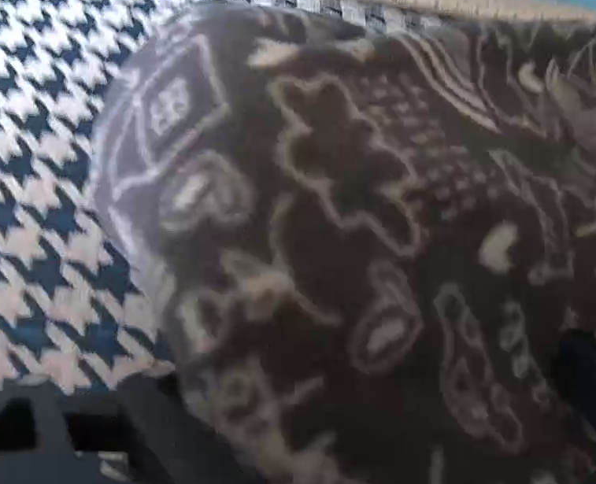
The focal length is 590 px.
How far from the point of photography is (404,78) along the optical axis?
12.4 cm

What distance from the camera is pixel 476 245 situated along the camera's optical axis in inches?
4.57

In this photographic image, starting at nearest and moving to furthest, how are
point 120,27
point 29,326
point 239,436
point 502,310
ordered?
point 239,436, point 502,310, point 29,326, point 120,27

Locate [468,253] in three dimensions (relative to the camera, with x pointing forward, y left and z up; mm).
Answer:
(115, -34, -3)

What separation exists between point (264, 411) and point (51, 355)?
11.2cm

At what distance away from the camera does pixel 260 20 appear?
0.407 ft

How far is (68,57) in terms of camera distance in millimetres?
249

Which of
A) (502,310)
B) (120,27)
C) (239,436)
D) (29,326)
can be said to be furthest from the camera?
(120,27)

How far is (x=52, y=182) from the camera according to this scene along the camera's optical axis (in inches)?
8.36

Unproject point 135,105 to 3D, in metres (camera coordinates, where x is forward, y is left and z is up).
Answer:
(0.124, 0.037, 0.029)

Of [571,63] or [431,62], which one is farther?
[571,63]

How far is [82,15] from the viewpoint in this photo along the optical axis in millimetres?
269

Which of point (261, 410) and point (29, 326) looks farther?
point (29, 326)

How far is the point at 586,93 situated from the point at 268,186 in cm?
13.6

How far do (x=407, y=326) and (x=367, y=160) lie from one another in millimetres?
32

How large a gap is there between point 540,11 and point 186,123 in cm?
31.7

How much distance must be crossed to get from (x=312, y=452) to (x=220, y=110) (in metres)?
0.06

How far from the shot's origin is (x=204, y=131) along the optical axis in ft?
0.36

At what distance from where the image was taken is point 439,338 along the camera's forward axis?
10.9 cm

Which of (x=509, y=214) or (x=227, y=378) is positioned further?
(x=509, y=214)

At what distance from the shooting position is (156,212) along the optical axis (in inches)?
4.31

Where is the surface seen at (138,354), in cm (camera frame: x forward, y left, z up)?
(18.3, 5.2, -3.6)

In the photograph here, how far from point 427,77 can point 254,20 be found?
1.63 inches
